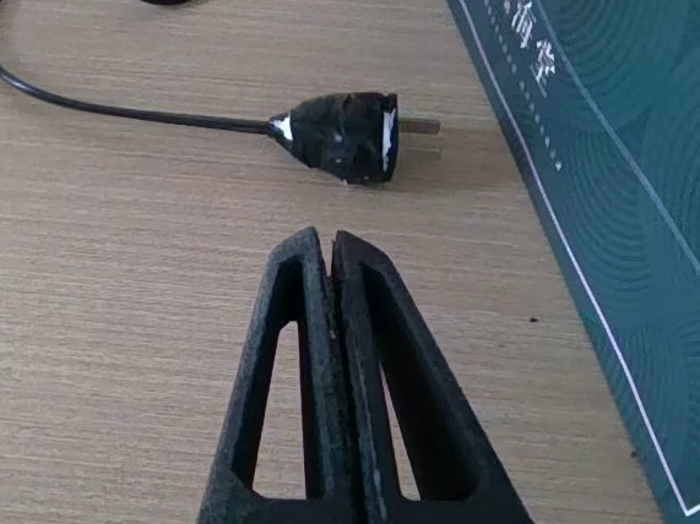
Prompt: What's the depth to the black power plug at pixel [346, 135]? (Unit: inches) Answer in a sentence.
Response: Seen from the camera, the black power plug at pixel [346, 135] lies at a depth of 10.2 inches.

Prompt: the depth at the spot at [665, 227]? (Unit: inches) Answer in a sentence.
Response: The distance between the lens and the spot at [665, 227] is 8.1 inches.

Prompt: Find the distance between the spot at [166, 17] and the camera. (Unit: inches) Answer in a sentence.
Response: Seen from the camera, the spot at [166, 17] lies at a depth of 12.4 inches.

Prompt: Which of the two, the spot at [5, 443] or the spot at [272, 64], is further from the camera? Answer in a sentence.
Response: Comparing the spot at [272, 64] and the spot at [5, 443], the more distant object is the spot at [272, 64].

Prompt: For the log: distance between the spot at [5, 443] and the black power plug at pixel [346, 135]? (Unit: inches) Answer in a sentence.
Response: Going straight from the spot at [5, 443] to the black power plug at pixel [346, 135] covers 5.6 inches.

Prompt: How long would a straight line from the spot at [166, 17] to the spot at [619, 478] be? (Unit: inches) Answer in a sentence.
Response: A string stretched from the spot at [166, 17] to the spot at [619, 478] would measure 9.2 inches.

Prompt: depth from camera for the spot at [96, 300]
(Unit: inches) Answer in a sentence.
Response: The distance between the lens and the spot at [96, 300] is 9.4 inches.

